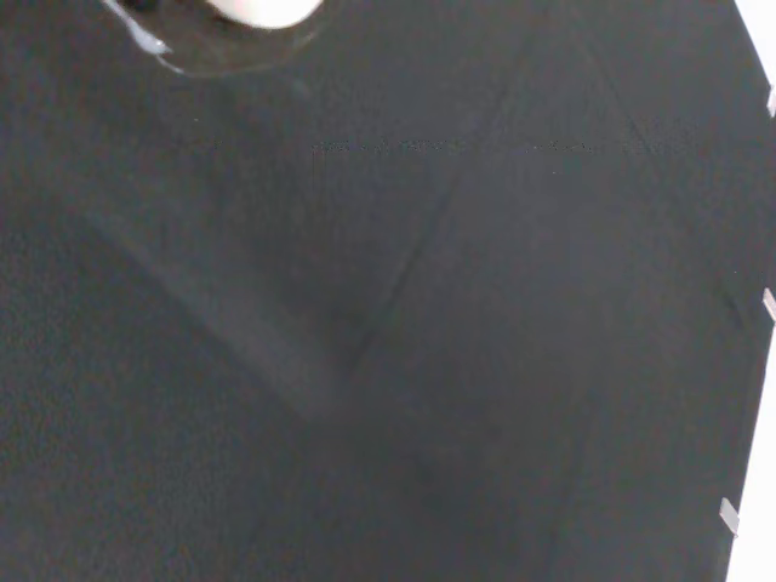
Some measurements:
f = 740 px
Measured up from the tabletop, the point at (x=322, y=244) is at 0.0 inches.
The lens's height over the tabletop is 11.9 inches.
